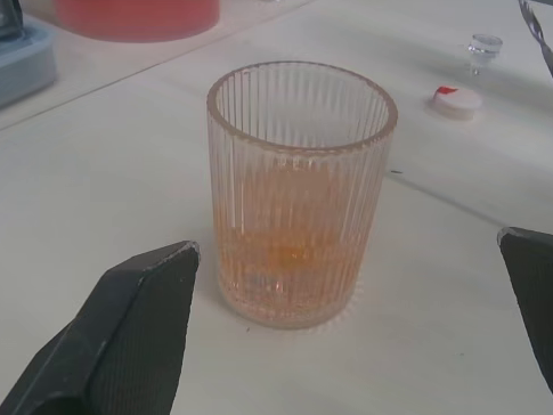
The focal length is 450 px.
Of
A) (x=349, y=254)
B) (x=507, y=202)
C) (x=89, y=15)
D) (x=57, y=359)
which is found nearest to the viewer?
(x=57, y=359)

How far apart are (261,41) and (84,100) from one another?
0.183m

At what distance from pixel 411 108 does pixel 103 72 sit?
0.256 meters

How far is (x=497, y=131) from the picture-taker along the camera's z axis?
343 mm

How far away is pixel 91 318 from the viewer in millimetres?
67

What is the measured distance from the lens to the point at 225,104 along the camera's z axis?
173 millimetres

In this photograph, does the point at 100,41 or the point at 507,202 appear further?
the point at 100,41

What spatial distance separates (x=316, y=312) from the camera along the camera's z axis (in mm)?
196

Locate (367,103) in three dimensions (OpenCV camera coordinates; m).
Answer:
(0.038, -0.043, 0.183)

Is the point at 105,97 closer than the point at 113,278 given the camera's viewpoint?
No

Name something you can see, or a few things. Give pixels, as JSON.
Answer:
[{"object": "glass", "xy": [299, 194]}]

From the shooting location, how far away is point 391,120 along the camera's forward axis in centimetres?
16.0

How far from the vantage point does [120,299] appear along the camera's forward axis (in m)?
0.070

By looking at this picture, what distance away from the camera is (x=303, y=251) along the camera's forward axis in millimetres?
171

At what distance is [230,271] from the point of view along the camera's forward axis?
0.632 feet

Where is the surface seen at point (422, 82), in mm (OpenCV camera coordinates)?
(132, -113, 399)

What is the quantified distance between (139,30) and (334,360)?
0.343m

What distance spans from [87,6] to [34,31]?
0.078 metres
